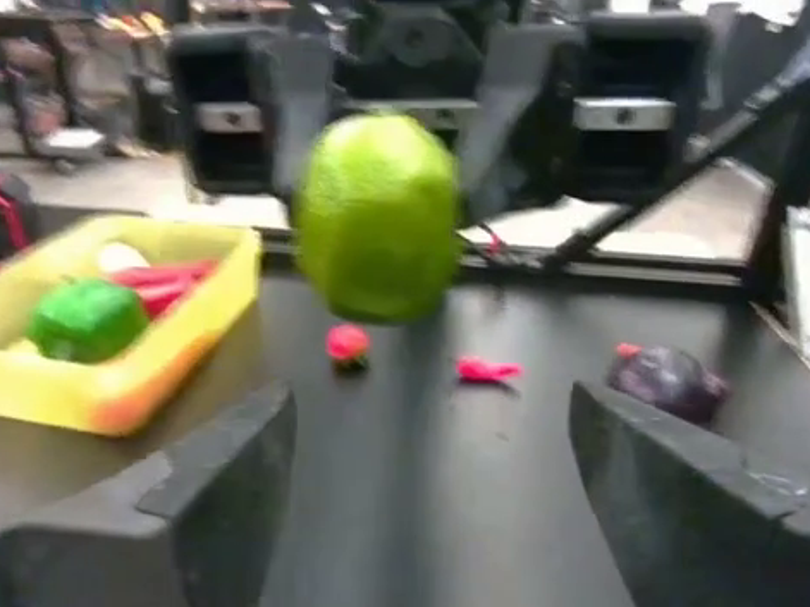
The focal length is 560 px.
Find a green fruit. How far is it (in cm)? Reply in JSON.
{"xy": [377, 203], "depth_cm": 12.5}
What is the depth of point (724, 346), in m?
0.513
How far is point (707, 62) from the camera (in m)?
0.172
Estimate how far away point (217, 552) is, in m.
0.070
